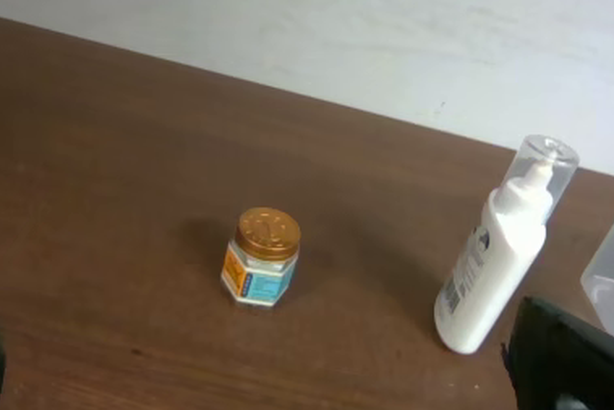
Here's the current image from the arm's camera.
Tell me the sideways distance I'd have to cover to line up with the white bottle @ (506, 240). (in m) 0.131 to the right
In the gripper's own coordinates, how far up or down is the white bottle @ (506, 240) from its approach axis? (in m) 0.099 down
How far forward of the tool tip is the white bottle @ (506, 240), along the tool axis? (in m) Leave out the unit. 0.159
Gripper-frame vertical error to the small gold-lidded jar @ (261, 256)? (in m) 0.120 down
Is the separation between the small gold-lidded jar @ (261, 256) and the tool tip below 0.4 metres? Yes
